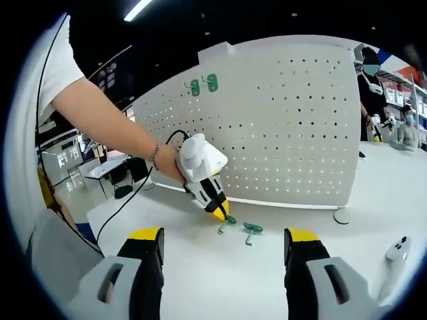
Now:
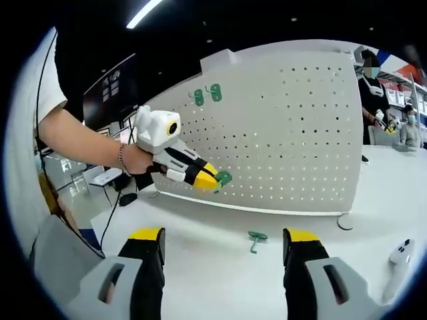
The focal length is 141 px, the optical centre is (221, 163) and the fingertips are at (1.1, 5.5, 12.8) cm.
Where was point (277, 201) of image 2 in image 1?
[273, 192]
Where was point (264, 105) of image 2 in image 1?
[260, 96]
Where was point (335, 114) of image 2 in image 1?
[333, 107]
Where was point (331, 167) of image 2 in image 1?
[328, 160]
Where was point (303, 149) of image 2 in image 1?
[300, 141]
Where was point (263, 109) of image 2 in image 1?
[260, 99]
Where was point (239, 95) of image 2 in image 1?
[235, 85]
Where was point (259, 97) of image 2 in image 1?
[255, 88]
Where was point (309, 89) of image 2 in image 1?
[307, 81]
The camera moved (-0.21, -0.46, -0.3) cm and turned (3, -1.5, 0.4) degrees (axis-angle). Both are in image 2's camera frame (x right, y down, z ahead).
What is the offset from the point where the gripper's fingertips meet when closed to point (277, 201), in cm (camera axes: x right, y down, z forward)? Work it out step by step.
Same point in image 1: (273, 192)
Lens distortion: small
With the camera's turn undone = (273, 192) rotated by (-3, 1.5, -0.4) degrees = (278, 200)
Disparity in x = 278 - 277 = 1 px, too small to triangulate
Estimated depth ~ 32.1 cm
Right of the camera ~ 13.9 cm
Down from the camera ~ 9.2 cm
Offset = (right, down, depth) - fingertips = (13.9, 9.2, 32.1) - (1.1, 5.5, 12.8) = (12.8, 3.7, 19.3) cm
If I closed now, would that point be between the fingertips? no
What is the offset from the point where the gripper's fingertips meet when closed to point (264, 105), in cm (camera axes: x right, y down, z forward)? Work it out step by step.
Same point in image 1: (260, 96)
Lens distortion: too large to triangulate
Estimated depth ~ 26.4 cm
Right of the camera ~ 8.9 cm
Down from the camera ~ -11.9 cm
Offset = (right, down, depth) - fingertips = (8.9, -11.9, 26.4) - (1.1, 5.5, 12.8) = (7.8, -17.4, 13.6) cm
If I closed now, would that point be between the fingertips? no
